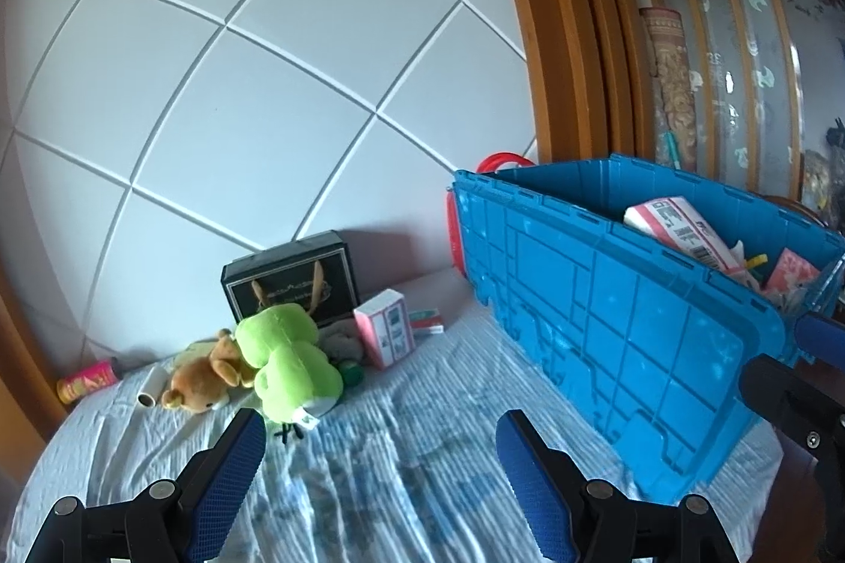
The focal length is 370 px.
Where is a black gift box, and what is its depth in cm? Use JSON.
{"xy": [293, 278], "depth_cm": 76.0}
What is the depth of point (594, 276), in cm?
31.5
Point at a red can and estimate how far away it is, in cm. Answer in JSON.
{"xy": [88, 380], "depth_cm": 72.2}
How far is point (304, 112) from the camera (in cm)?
73.3
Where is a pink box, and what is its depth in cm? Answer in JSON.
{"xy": [385, 327], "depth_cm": 63.8}
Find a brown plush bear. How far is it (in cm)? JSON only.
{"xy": [203, 376], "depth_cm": 59.1}
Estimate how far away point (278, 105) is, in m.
0.708
